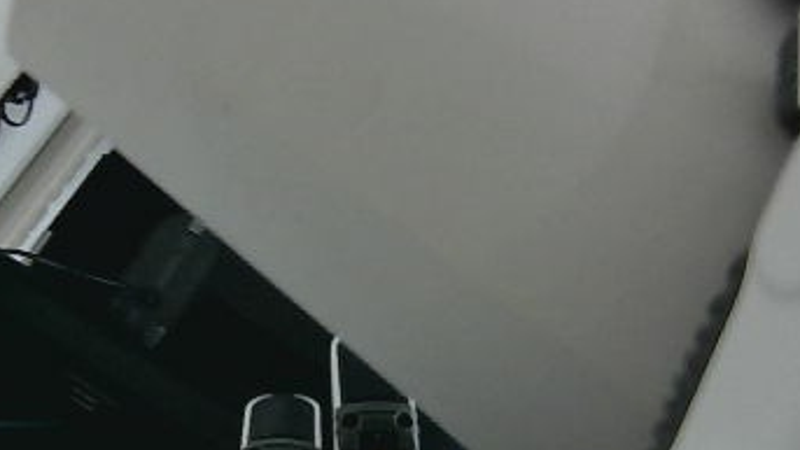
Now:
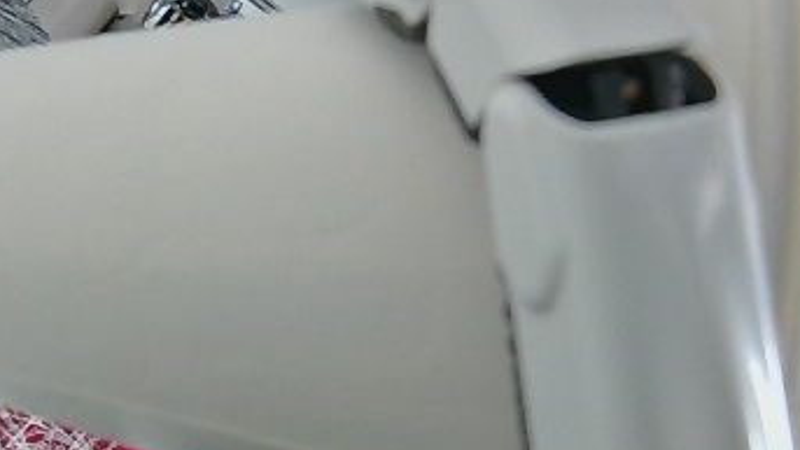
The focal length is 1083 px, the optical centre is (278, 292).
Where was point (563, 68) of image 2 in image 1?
moved
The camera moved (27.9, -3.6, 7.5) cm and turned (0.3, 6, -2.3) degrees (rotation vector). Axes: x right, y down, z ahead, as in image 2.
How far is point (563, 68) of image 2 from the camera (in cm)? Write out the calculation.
In image 1: it moved, so can't triangulate
Depth by eye ≈ 8.6 cm
